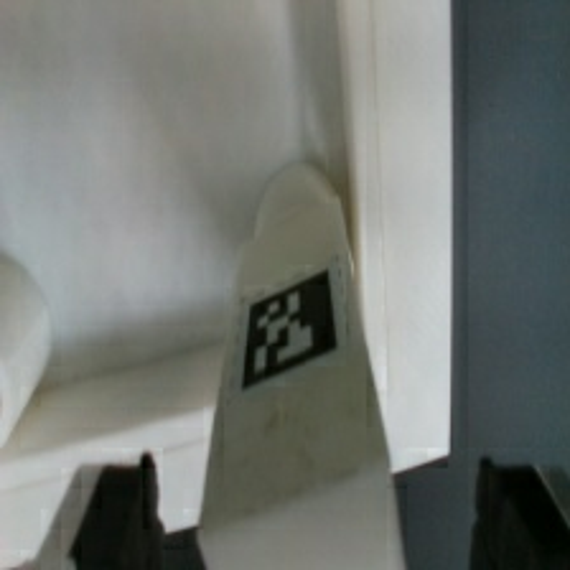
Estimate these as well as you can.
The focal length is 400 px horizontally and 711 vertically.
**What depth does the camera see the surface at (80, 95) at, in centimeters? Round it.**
14 centimeters.

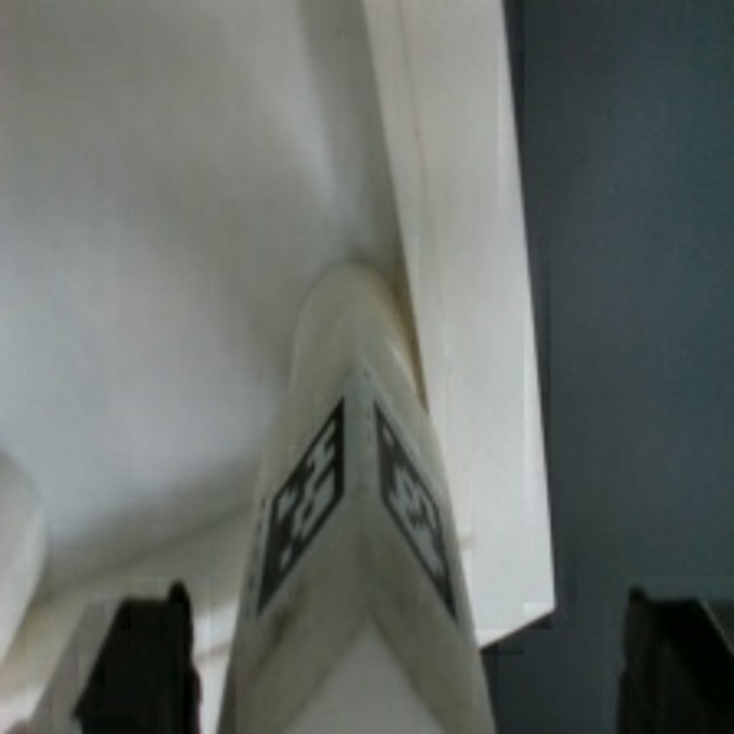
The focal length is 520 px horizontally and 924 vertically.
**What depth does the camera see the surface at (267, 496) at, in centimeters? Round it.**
10 centimeters.

